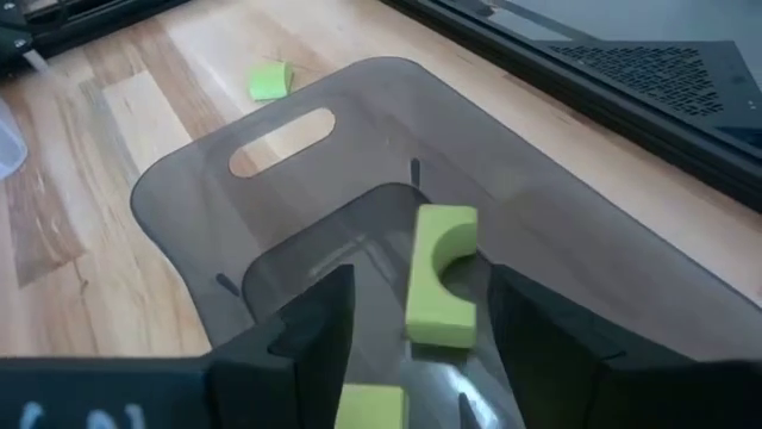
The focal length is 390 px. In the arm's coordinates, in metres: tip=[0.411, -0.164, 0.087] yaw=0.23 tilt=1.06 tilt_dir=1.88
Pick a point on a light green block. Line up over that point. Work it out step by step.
Light green block: pixel (372, 404)
Where the gripper would land: (435, 377)
Offset right in the image ≈ -0.023 m
Offset up in the image ≈ -0.018 m
Image right, in the arm's axes = (cos(yaw), sin(yaw)) = (cos(0.23), sin(0.23)) = (0.974, 0.228)
Image up, in the arm's axes = (-sin(yaw), cos(yaw)) = (-0.228, 0.974)
Move = offset right · image right + offset up · image up = -0.023 · (0.974, 0.228) + (-0.018) · (-0.228, 0.974) = (-0.018, -0.023) m
New position = tip + move = (0.411, -0.164) + (-0.018, -0.023) = (0.393, -0.187) m
Distance to move = √((-0.018)² + (-0.023)²) = 0.029 m
Lined up before moving (within 0.02 m)? 0.029 ≥ 0.02, so no
